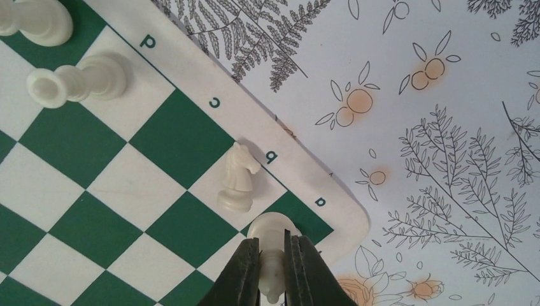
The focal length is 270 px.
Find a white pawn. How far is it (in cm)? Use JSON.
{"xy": [94, 80], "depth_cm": 10.5}
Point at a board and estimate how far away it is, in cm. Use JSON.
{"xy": [120, 236], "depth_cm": 15.0}
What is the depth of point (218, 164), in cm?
13.7
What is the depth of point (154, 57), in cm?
11.9
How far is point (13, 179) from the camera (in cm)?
13.6
